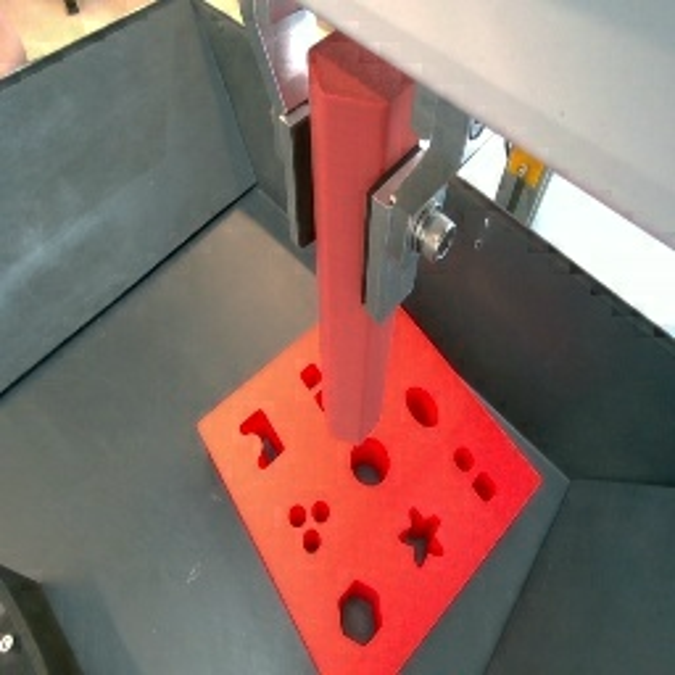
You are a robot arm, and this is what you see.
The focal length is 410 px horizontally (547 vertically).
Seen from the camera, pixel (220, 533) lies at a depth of 39.7 cm.
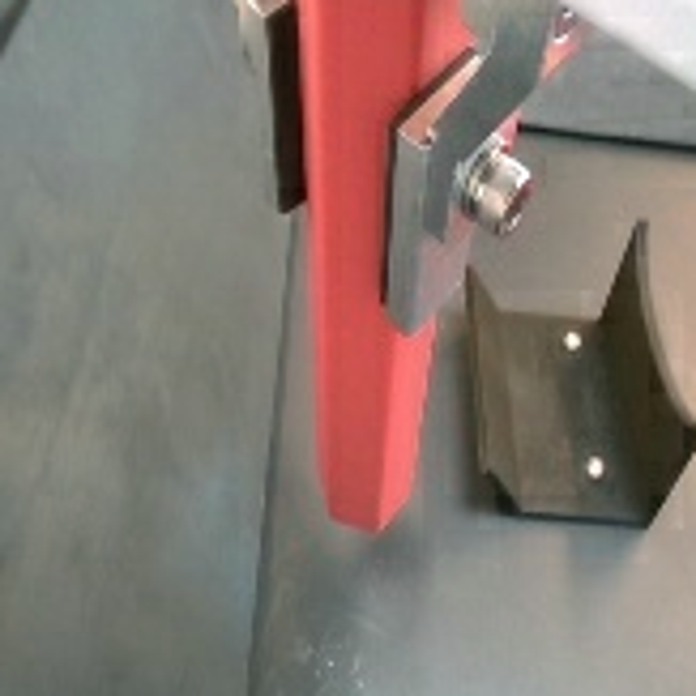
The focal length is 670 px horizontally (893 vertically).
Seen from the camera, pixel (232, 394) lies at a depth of 38.1 cm.
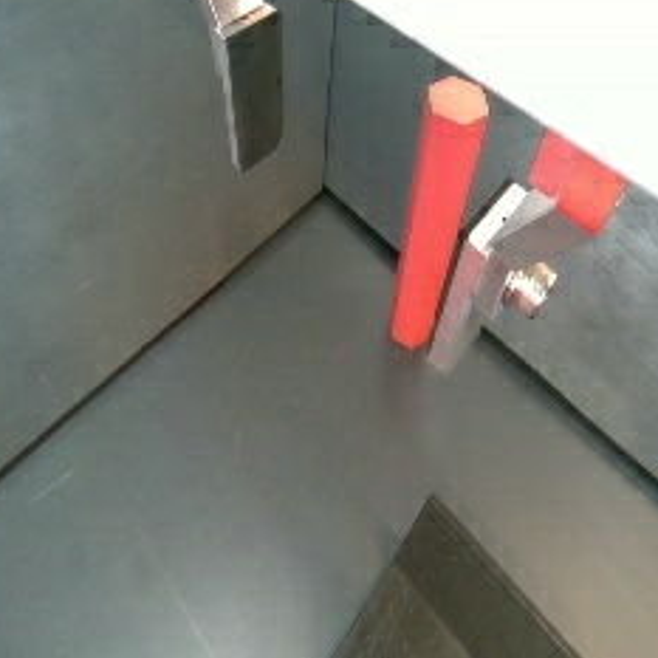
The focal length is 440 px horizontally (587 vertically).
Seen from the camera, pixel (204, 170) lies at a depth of 34.7 cm.
